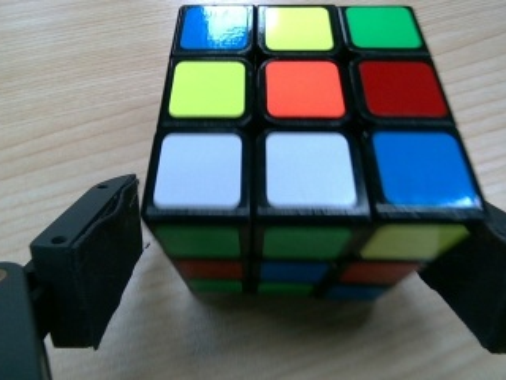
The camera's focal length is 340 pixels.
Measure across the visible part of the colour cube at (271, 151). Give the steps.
Physical size ~ 5.2 cm
Opposite edges: (153, 150), (466, 154)
Size in pixels = sqrt((466 - 153)**2 + (154 - 150)**2) = 313 px
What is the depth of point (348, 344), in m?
0.10
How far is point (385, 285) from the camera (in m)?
0.08
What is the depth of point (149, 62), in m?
0.15
